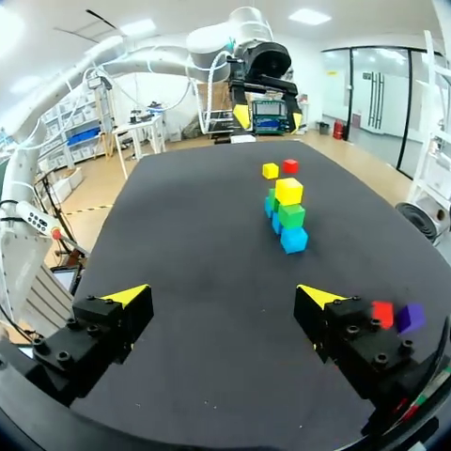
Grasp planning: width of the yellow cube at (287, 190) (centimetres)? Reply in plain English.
The yellow cube at (287, 190) is roughly 4.0 centimetres across.
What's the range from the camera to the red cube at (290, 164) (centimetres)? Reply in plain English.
In this image, the depth of the red cube at (290, 164) is roughly 50.6 centimetres.
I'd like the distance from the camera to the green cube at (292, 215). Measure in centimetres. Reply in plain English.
The distance from the camera to the green cube at (292, 215) comes out to 27.4 centimetres.
